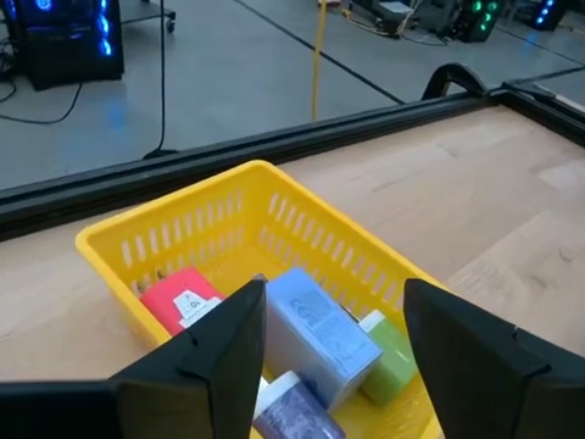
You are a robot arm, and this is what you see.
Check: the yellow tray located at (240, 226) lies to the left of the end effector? Yes.
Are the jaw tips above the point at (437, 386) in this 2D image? Yes.
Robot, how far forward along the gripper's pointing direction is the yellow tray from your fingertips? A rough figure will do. 13 cm.
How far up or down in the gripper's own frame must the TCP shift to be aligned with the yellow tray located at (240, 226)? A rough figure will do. 3 cm down.
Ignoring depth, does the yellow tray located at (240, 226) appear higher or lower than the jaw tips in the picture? Higher.
